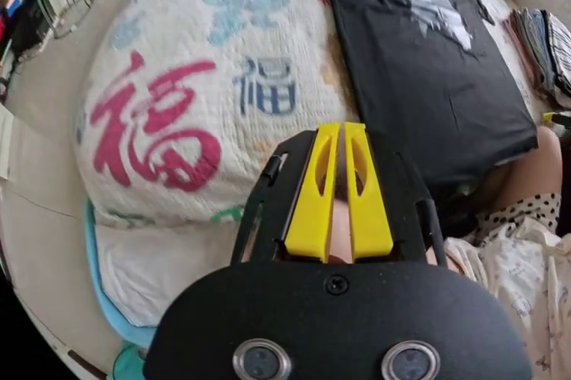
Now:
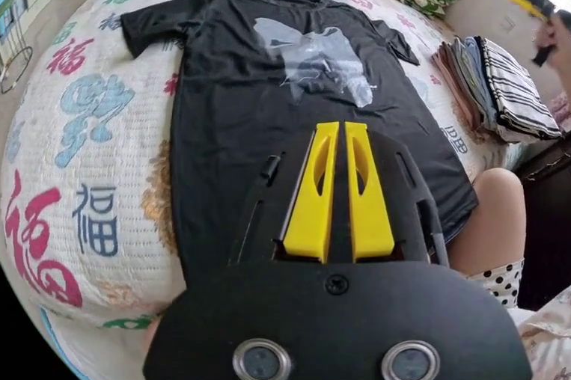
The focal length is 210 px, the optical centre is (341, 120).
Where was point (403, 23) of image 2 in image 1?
out of view
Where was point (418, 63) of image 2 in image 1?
[494, 24]
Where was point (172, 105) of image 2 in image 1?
[331, 13]
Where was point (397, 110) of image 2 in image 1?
[487, 57]
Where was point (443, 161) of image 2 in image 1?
[517, 103]
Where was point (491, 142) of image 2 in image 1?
[547, 102]
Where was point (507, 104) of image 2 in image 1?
[564, 69]
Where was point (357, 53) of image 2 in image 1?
[455, 7]
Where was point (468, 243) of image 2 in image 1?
[525, 172]
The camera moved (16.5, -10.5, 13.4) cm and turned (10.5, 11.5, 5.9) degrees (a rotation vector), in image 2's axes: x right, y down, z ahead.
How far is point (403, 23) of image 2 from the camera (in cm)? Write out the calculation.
In image 1: out of view, so can't triangulate
Depth by eye: about 104.2 cm
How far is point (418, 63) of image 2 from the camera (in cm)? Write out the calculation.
In image 1: (494, 24)
Lens distortion: too large to triangulate
Depth by eye: about 76.1 cm
